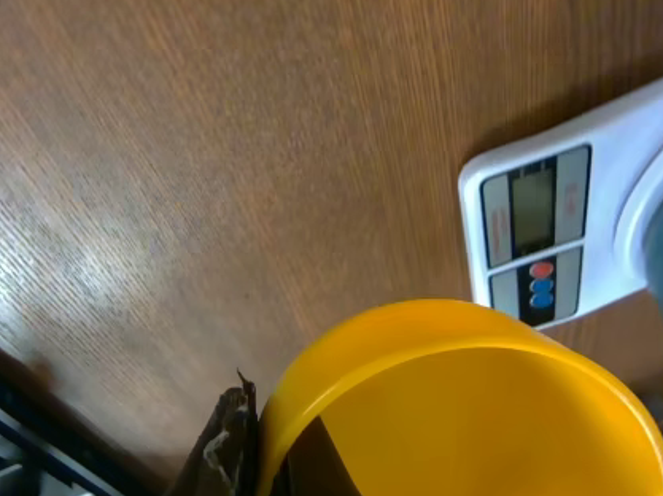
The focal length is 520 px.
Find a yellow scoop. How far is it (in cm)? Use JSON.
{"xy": [487, 426], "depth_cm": 10.2}
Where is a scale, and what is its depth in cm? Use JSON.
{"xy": [565, 191], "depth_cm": 26.5}
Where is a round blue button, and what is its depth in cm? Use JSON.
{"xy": [542, 298], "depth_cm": 32.1}
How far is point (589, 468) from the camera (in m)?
0.099
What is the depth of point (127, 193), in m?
0.226
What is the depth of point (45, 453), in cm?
29.3
